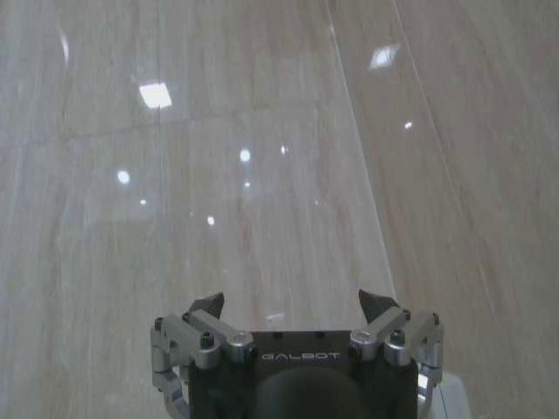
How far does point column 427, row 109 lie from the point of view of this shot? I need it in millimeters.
466 millimeters
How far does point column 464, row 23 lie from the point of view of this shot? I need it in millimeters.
370 millimeters
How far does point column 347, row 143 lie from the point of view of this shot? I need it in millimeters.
700 millimeters
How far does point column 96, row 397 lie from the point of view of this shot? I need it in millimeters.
510 millimeters
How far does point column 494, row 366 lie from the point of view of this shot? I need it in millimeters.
378 millimeters
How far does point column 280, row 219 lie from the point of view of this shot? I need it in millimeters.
632 millimeters
